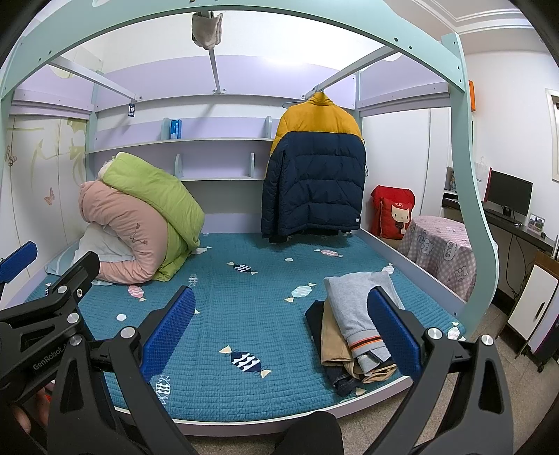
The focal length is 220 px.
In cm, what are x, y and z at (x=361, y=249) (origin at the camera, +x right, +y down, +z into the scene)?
(50.0, 12.6, 124.3)

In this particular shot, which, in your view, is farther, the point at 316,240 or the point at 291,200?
the point at 316,240

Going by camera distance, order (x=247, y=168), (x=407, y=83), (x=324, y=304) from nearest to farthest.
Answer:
(x=324, y=304) < (x=407, y=83) < (x=247, y=168)

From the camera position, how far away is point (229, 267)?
100.2 cm

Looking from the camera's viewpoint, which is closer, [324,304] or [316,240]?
[324,304]

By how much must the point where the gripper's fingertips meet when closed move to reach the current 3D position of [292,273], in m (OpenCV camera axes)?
(0.062, 0.169, 0.853)

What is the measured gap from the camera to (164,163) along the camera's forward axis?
1.135 metres

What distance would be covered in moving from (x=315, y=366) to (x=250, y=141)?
1.170m

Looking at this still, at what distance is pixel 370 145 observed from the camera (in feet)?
4.766

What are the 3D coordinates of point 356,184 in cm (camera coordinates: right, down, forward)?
(40.9, -23.3, 108.7)

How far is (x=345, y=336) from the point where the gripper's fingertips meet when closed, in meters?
0.437

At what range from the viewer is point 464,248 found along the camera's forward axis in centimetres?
69.2

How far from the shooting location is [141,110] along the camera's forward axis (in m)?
1.018

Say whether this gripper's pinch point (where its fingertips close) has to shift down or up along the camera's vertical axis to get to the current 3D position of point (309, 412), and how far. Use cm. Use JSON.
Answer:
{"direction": "down", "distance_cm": 39.9}

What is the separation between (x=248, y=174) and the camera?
50.05 inches

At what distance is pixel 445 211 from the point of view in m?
1.535

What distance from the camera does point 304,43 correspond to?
1.054m

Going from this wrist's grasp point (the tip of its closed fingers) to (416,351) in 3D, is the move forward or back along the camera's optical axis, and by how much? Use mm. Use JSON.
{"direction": "back", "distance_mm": 66}

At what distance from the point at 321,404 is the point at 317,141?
3.537 feet

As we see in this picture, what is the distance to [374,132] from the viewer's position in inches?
56.15

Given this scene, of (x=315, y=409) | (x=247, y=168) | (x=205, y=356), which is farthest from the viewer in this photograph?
(x=247, y=168)

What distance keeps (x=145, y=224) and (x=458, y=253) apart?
4.412 feet

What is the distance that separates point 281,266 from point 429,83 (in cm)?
113.5

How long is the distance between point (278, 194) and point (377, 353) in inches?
32.95

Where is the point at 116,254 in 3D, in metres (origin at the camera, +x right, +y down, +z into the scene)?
(-0.705, 0.113, 0.736)

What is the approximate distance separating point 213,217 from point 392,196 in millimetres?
1333

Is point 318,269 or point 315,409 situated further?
point 318,269
